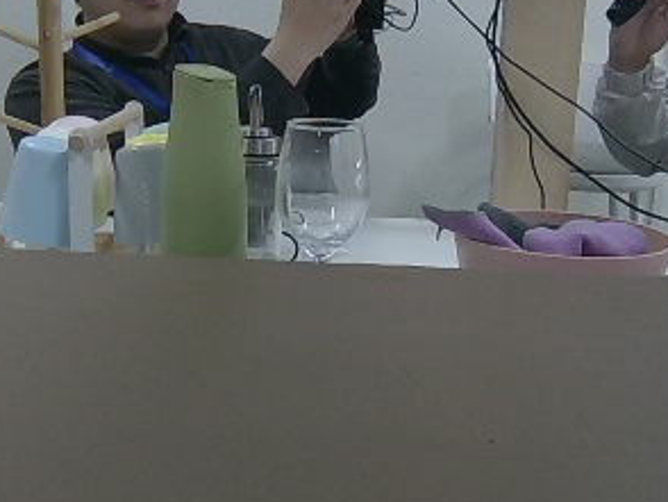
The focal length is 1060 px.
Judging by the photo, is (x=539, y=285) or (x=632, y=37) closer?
(x=539, y=285)

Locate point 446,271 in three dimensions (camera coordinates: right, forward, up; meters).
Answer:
(0.082, 0.769, -0.015)

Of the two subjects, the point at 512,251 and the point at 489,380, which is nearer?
the point at 489,380

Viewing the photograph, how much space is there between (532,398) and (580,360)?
73mm

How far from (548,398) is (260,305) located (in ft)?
0.71

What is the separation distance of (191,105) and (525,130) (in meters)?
0.62

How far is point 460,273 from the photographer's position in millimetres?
762

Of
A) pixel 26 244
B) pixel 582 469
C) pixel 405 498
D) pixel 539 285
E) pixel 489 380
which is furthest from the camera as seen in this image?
pixel 26 244

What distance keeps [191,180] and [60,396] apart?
334 mm

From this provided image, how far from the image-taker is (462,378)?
551mm

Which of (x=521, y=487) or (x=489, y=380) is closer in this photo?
(x=521, y=487)

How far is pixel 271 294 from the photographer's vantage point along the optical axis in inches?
27.29

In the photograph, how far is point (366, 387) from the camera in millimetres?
532

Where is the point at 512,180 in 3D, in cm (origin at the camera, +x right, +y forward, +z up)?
(22.7, 134.5, 8.9)

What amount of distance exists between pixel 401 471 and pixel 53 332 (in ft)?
0.83

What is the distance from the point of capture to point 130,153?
899 millimetres

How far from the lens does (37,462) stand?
1.443 feet

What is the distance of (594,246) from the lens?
0.89 metres

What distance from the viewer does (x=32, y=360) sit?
56.0 centimetres

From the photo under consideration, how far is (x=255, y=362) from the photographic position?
566mm

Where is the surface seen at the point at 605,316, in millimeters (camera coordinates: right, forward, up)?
(174, 671, -42)

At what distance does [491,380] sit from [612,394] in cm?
6.2

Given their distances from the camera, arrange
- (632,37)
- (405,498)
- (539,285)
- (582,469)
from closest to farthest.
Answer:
(405,498) < (582,469) < (539,285) < (632,37)
